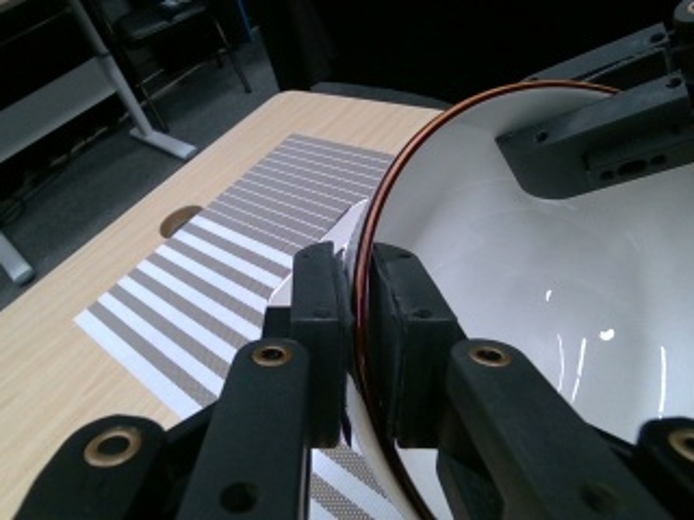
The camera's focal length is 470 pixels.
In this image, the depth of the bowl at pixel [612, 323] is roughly 153 mm.
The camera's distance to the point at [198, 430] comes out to 63 mm.
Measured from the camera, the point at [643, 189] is 127 mm away.
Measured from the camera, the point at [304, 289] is 85 mm away.
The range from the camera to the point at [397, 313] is 75 mm.
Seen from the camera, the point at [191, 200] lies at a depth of 487 mm.
